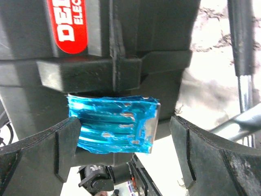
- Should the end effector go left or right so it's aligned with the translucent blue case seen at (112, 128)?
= left
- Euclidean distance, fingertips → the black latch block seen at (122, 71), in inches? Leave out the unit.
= 1.8
